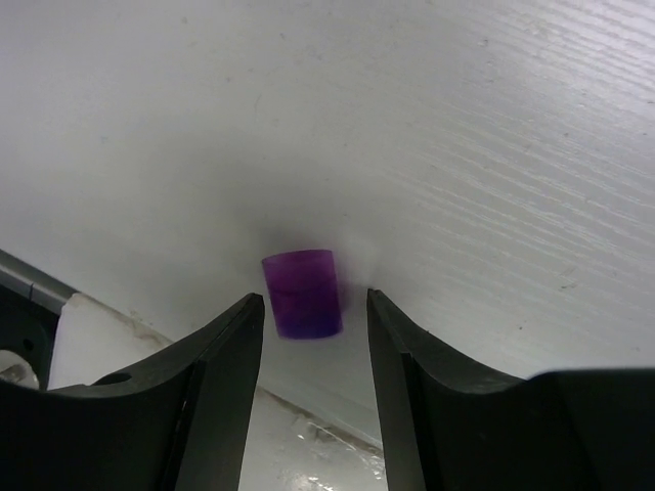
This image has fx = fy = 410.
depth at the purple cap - 13.8 cm
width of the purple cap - 2.4 cm
